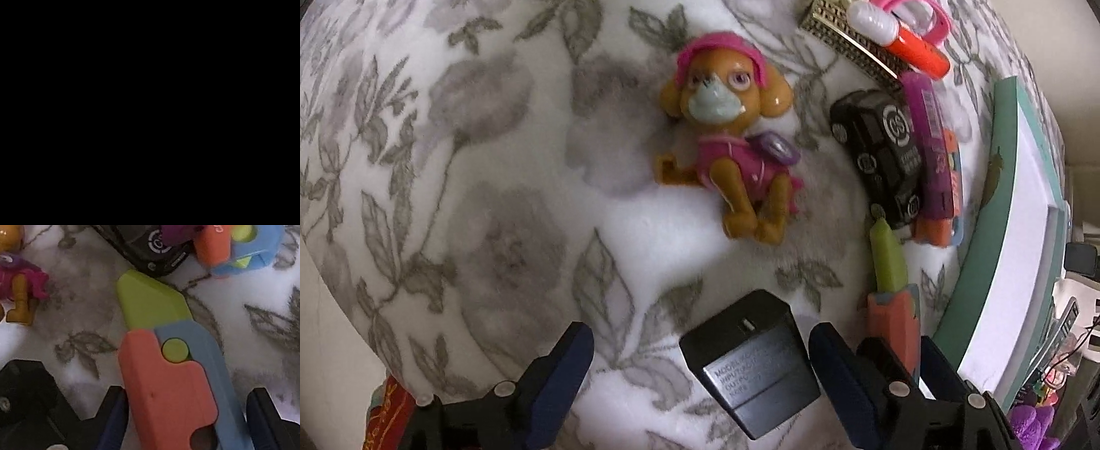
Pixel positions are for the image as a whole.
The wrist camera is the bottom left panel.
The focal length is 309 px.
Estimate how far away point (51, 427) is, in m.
0.115
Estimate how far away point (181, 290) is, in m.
0.147
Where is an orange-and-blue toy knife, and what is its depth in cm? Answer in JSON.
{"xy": [184, 400], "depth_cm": 10.8}
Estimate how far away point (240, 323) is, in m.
0.138
